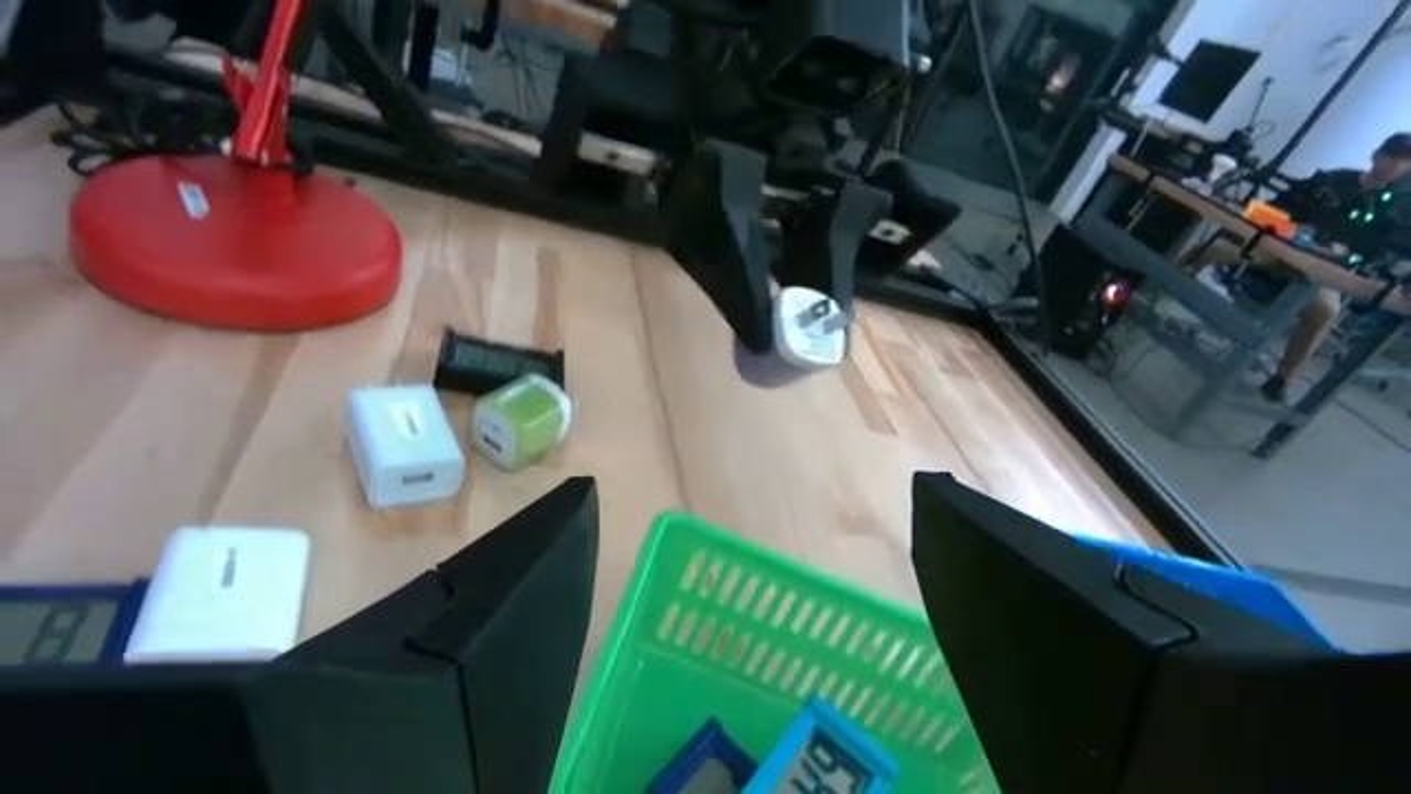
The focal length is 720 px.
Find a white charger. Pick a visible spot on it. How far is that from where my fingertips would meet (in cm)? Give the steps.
Where the fingertips would meet: at (772, 512), depth ≈ 10.9 cm
White charger: at (408, 462), depth ≈ 27.6 cm
Forward = object depth - fingertip depth = 27.6 - 10.9 = 16.7 cm
Right of the fingertips ≈ -12.3 cm
Down from the fingertips ≈ 0.9 cm
Distance = √(forward² + right² + down²) = √(16.7² + (-12.3)² + 0.9²) = 20.8 cm
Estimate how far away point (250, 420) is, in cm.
29.4
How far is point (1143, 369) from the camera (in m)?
3.340
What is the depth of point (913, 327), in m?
0.639
